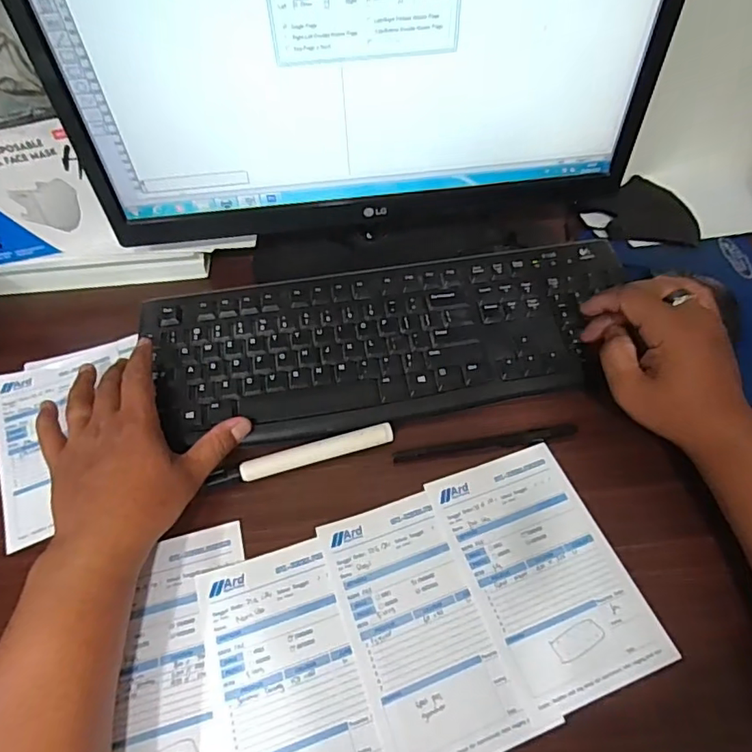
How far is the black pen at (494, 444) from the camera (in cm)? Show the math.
Edges: (392, 460), (577, 430)
Real size across the line of sight ≈ 14.9 cm
Size in the image = sqrt((577 - 392)^2 + (460 - 430)^2) = 187 px
Focal length ≈ 540 px
Depth = focal length * real size / size in the image = 540 * 14.9 / 187 = 43.0 cm
